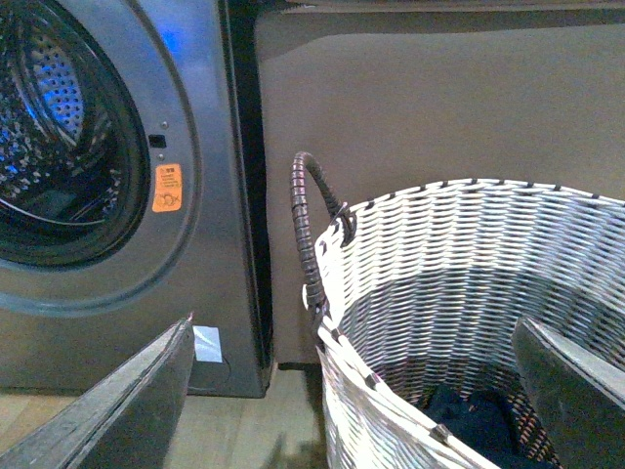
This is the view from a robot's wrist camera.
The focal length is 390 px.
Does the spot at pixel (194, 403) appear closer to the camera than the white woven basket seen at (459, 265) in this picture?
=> no
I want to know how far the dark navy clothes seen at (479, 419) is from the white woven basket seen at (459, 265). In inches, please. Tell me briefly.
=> Roughly 9 in.
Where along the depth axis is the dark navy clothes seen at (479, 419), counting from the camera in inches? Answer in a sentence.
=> It's about 21 in away.
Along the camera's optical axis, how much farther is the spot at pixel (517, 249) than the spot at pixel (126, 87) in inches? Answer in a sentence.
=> It's 3 in deeper.
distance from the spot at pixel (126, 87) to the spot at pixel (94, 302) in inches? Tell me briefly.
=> Estimated: 13 in.
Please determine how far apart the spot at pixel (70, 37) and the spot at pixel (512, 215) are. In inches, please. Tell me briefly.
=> approx 21 in
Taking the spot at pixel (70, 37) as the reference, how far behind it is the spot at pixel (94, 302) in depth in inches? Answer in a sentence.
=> The spot at pixel (94, 302) sits 7 in further back.
